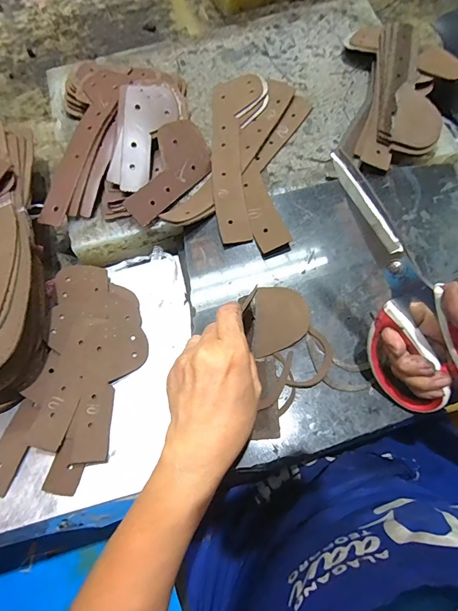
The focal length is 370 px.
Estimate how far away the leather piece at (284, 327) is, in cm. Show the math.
Opposite edges: (267, 287), (267, 356)
Actual span ~ 6.6 cm
Span in the image = 356 - 287 = 69 px
Distance from the camera = focal length * actual span / span in the image = 370 * 6.6 / 69 = 35.4 cm
